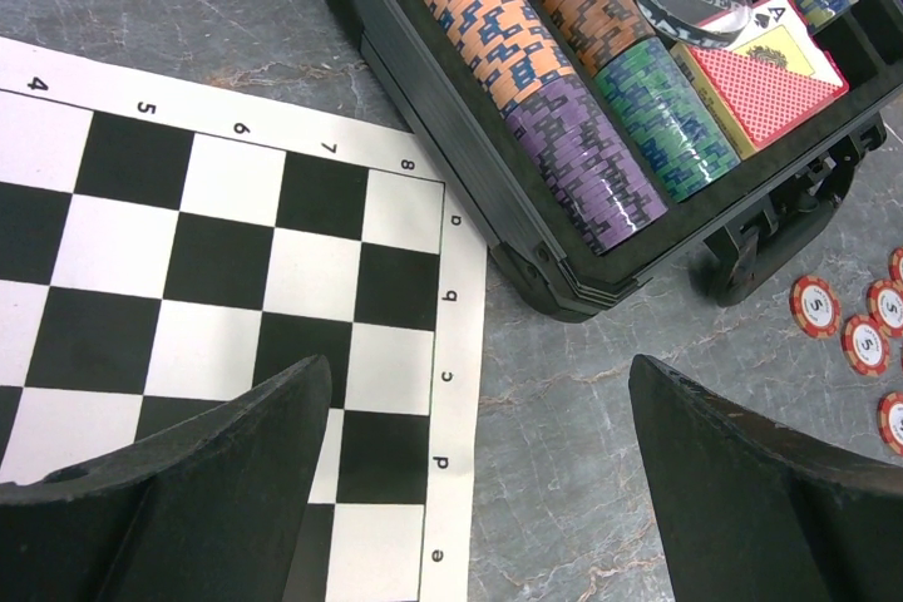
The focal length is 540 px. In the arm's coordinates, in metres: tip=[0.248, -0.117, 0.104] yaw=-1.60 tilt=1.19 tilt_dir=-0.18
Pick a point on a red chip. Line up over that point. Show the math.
Red chip: pixel (886, 297)
Going straight down, the gripper lands at: (405, 403)
Offset right in the picture ≈ 0.325 m
Offset up in the picture ≈ 0.080 m
Picture right, in the arm's axes = (cos(yaw), sin(yaw)) = (cos(-1.60), sin(-1.60)) = (-0.029, -1.000)
Picture up, in the arm's axes = (-sin(yaw), cos(yaw)) = (1.000, -0.029)
Move = offset right × picture right + offset up × picture up = 0.325 × (-0.029, -1.000) + 0.080 × (1.000, -0.029) = (0.071, -0.327) m
Goal = tip + move = (0.248, -0.117) + (0.071, -0.327) = (0.319, -0.444) m
Length of the move = √(0.071² + (-0.327)²) = 0.335 m
Already lined up (within 0.02 m)? 0.335 ≥ 0.02, so no
